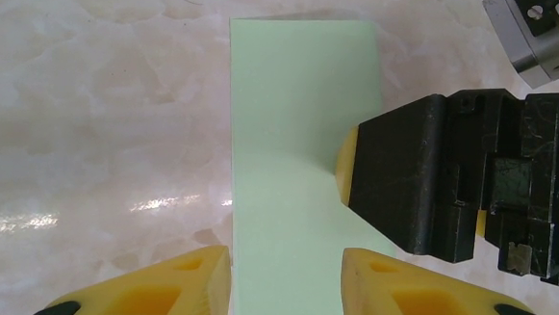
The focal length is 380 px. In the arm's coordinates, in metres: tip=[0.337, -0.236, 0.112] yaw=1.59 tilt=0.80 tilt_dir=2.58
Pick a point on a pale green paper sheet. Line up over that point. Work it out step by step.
Pale green paper sheet: pixel (306, 85)
Spot straight below the gripper: (182, 234)
Gap right in the picture ≈ 0.067 m
Gap up in the picture ≈ 0.082 m
Picture right, in the arm's axes = (cos(yaw), sin(yaw)) = (cos(1.59), sin(1.59)) = (-0.019, 1.000)
Picture up, in the arm's axes = (-sin(yaw), cos(yaw)) = (-1.000, -0.019)
Move = gap right × picture right + gap up × picture up = 0.067 × (-0.019, 1.000) + 0.082 × (-1.000, -0.019) = (-0.083, 0.065) m
New position = tip + move = (0.337, -0.236) + (-0.083, 0.065) = (0.254, -0.171) m
Length of the move = √((-0.083)² + 0.065²) = 0.105 m
Lined up already (within 0.02 m)? 0.105 ≥ 0.02, so no
